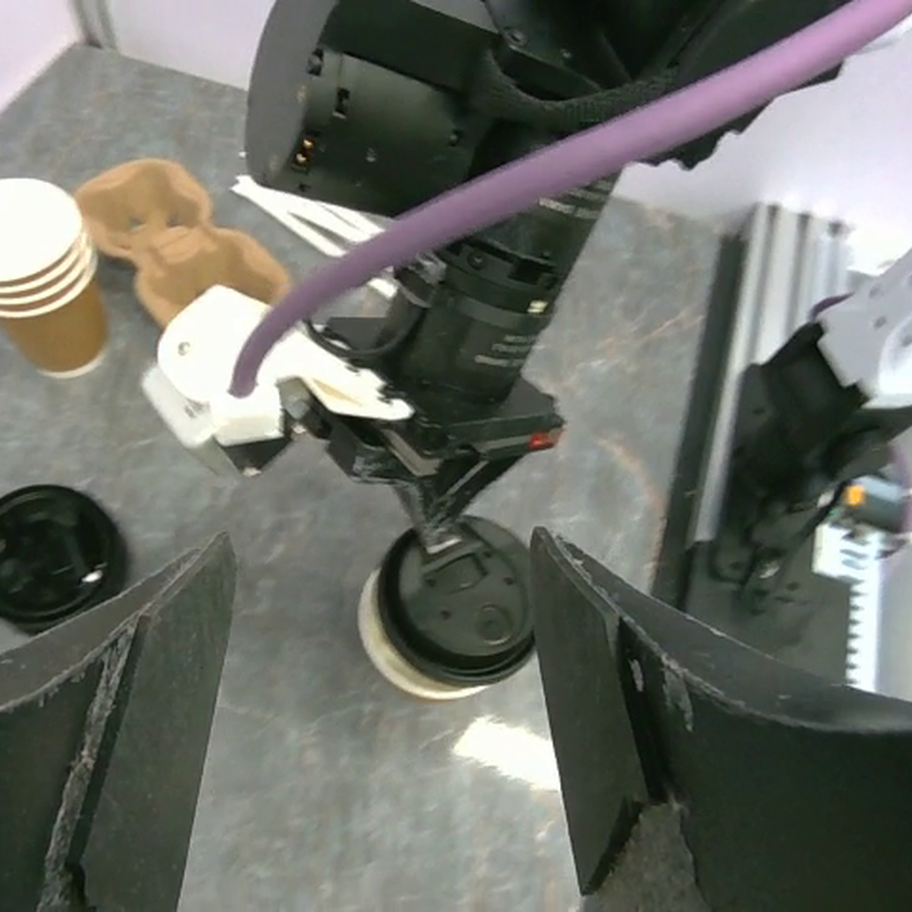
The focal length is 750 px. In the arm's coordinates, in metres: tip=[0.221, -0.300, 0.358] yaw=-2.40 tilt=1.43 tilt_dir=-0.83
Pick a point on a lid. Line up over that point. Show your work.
Lid: at (46, 559)
Going straight down, the gripper lands at: (376, 791)
Offset right in the picture ≈ -0.207 m
Offset up in the picture ≈ 0.128 m
Picture right, in the arm's axes = (cos(yaw), sin(yaw)) = (cos(-2.40), sin(-2.40)) = (-0.737, -0.675)
Picture up, in the arm's axes = (-sin(yaw), cos(yaw)) = (0.675, -0.737)
Move = offset right * picture right + offset up * picture up = -0.207 * (-0.737, -0.675) + 0.128 * (0.675, -0.737) = (0.239, 0.045) m
Target = tip + move = (0.221, -0.300) + (0.239, 0.045) = (0.460, -0.255) m
Distance to move = sqrt(0.239^2 + 0.045^2) = 0.243 m
Lined up before the move (within 0.02 m)? 0.243 >= 0.02, so no
